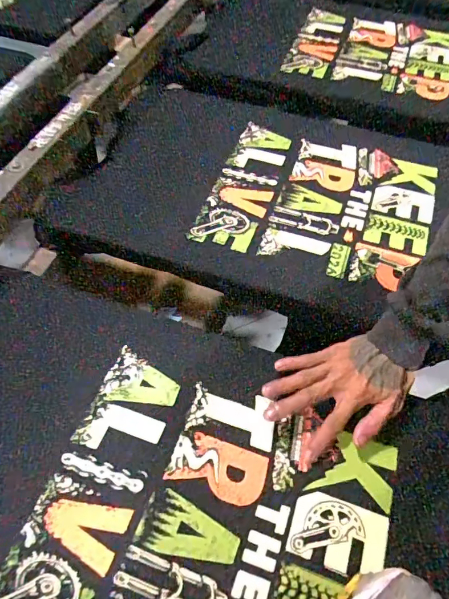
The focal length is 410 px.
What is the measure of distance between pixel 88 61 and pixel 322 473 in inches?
36.16

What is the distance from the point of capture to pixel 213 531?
0.43 metres

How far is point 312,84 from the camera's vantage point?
825 millimetres

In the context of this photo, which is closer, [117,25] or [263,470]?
[263,470]

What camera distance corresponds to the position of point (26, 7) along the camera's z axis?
3.153 ft

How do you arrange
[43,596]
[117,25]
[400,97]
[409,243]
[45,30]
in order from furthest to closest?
[45,30] → [117,25] → [400,97] → [409,243] → [43,596]

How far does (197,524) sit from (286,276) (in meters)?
0.33

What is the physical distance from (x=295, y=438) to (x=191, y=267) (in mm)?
277

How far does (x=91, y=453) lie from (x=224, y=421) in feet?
0.49

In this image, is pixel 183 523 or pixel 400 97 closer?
pixel 183 523

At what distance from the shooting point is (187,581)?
409 mm

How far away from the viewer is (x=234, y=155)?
71.0cm

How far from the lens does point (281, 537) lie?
424 mm

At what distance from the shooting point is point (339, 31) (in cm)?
90.0

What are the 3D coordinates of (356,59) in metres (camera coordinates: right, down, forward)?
(0.278, -0.506, 0.842)

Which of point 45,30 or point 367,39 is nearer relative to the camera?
point 367,39

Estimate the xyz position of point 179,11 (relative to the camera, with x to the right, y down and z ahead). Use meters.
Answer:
(-0.087, -0.562, 0.799)

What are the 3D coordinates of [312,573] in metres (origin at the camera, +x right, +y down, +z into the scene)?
(0.086, 0.266, 0.404)

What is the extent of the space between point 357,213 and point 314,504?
424 millimetres

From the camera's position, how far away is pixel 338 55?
85.9 cm

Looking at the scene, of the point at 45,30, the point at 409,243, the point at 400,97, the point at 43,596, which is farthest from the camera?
the point at 45,30

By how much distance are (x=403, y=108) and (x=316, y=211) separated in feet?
1.19

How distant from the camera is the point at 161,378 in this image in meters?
0.51
